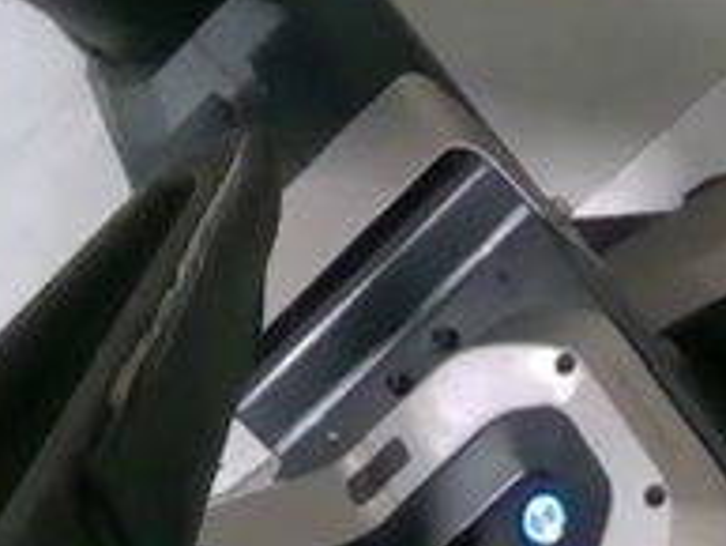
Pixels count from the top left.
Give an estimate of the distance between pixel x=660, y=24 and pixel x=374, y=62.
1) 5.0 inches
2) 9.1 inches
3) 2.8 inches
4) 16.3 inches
4) 16.3 inches
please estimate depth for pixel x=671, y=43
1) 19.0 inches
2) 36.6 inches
2) 36.6 inches
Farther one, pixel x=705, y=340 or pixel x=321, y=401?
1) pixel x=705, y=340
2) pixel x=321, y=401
1) pixel x=705, y=340
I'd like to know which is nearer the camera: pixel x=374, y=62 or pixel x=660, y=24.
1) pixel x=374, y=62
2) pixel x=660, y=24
1) pixel x=374, y=62
